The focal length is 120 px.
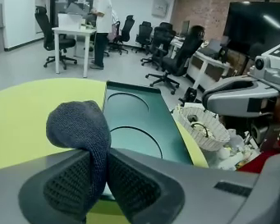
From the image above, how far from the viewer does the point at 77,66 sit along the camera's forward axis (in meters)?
2.068

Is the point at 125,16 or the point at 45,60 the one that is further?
the point at 125,16

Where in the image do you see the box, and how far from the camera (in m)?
(140, 122), 0.227 m

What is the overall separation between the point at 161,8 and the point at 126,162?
5.884 metres

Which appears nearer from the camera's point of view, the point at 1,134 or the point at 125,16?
the point at 1,134

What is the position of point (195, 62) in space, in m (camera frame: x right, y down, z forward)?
(1.471, -1.174, 3.095)

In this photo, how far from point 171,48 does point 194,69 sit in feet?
2.838

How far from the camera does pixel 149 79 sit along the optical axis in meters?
2.561

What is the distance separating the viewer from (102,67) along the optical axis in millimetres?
2293

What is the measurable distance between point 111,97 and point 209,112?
1.228 m

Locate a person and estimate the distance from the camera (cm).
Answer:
(100, 24), 178.6 cm

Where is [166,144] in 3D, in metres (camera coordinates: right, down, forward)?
(0.043, 0.051, 0.206)

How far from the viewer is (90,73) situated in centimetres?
203.9

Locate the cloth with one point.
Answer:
(80,127)

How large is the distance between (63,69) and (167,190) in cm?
236.7

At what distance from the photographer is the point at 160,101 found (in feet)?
0.978

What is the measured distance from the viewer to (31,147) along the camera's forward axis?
0.180 m

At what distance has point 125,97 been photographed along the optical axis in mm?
273

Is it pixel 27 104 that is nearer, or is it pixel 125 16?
pixel 27 104

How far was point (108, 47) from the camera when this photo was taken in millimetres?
3847
